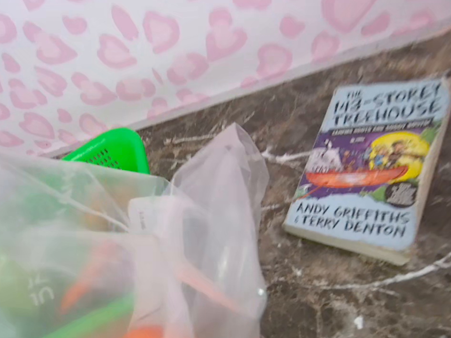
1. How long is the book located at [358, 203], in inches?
I make the book located at [358, 203] about 8.0 inches.
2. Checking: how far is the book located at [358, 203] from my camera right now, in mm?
Roughly 346 millimeters.
